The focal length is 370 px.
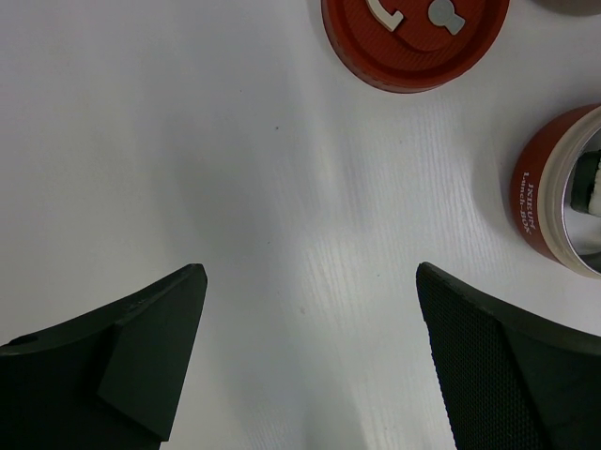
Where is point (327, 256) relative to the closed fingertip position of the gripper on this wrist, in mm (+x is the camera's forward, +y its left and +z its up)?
(119, -15, -3)

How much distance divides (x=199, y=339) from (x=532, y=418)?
24.6 cm

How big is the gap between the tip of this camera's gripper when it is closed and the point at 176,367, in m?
0.059

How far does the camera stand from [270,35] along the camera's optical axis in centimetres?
23.6

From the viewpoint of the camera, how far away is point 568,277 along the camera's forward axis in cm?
28.2

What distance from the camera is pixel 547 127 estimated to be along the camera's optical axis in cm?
24.3

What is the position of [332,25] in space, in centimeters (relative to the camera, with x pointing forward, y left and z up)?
(22.3, -1.7, 12.3)

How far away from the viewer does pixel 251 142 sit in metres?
0.249

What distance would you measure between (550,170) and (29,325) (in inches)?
14.64

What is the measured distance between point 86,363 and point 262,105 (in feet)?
0.668

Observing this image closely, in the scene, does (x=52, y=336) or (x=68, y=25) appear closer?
(x=52, y=336)

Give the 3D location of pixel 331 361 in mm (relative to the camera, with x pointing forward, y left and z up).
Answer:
(286, -20, -106)

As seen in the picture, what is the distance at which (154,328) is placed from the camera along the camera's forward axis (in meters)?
0.103

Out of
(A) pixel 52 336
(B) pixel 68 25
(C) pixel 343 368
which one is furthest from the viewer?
(C) pixel 343 368

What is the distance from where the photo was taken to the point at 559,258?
0.236m

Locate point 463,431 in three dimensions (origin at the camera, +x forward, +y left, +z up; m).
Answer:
(0.104, -0.045, -0.059)

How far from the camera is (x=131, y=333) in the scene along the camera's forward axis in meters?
0.091

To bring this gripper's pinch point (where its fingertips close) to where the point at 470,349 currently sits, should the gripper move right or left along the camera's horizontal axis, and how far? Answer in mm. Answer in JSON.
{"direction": "right", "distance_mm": 44}

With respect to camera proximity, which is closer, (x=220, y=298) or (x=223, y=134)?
(x=223, y=134)

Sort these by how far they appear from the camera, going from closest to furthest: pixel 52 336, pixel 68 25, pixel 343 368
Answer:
1. pixel 52 336
2. pixel 68 25
3. pixel 343 368

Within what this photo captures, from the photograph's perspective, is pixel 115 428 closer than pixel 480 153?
Yes

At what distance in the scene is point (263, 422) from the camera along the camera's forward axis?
295 millimetres

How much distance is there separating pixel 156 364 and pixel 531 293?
0.283 meters

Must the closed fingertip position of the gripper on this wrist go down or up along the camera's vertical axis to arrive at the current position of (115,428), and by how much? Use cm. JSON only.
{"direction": "down", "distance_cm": 2.8}

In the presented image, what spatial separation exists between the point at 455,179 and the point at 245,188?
0.150 meters

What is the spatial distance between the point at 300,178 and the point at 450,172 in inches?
4.20

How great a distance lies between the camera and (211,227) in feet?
0.852
